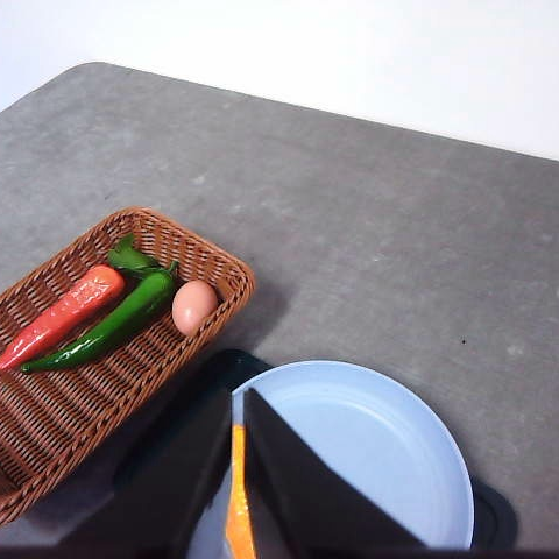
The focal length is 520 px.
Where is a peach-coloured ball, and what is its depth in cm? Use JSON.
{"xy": [195, 308], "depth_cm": 46.6}
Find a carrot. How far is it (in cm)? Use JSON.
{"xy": [63, 315], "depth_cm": 49.3}
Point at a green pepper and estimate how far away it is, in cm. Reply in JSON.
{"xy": [112, 327], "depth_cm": 47.7}
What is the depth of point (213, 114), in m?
0.801
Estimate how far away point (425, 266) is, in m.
0.534
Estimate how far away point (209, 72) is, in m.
0.852
